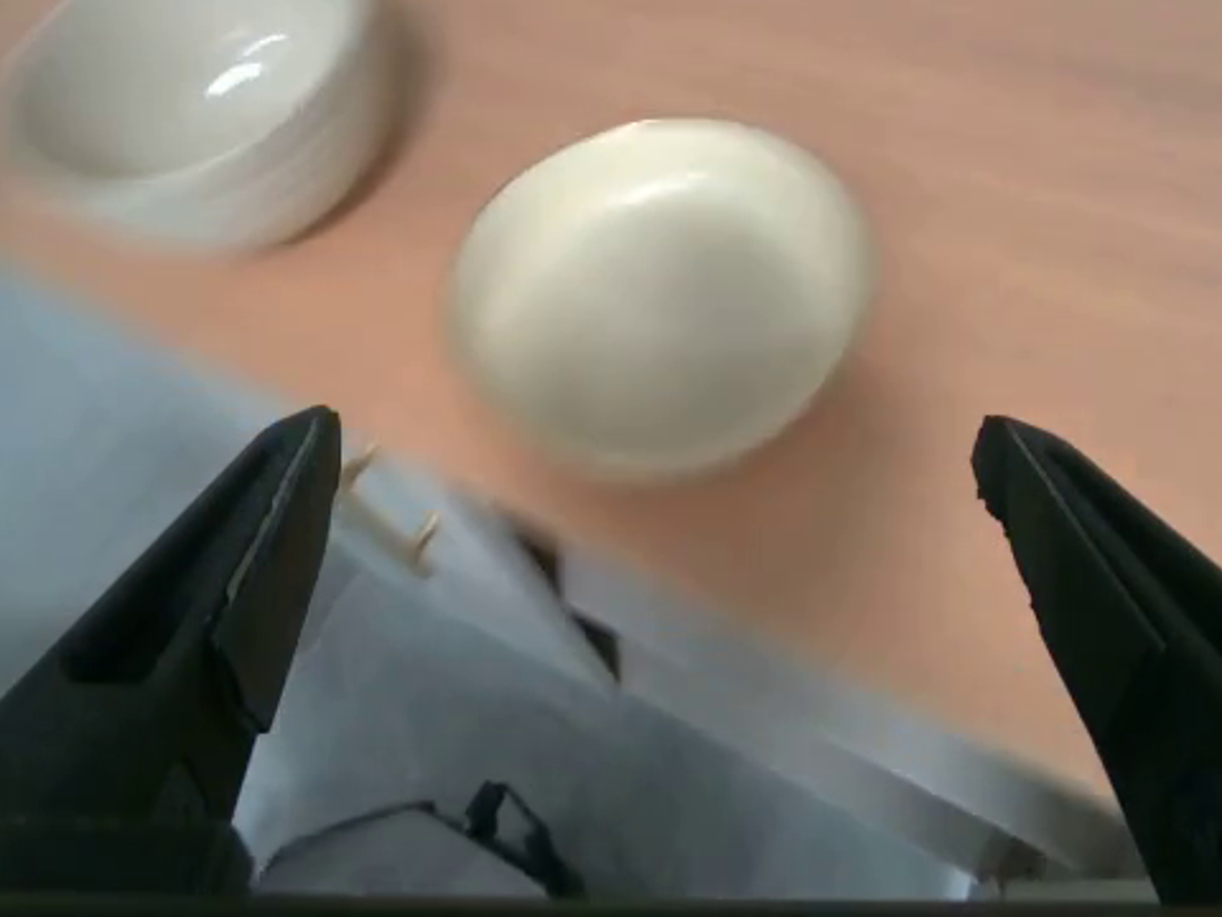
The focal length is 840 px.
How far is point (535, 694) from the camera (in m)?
1.01
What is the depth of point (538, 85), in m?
0.36
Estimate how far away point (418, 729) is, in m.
1.03
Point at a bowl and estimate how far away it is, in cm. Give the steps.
Position in the image: (665, 268)
Opposite edges: (532, 436), (789, 143)
Apparent size = √((789 − 532)² + (436 − 143)²) = 390 px
Actual size ≈ 13.7 cm
Depth = focal length × actual size / apparent size = 840 × 13.7 / 390 = 29.5 cm
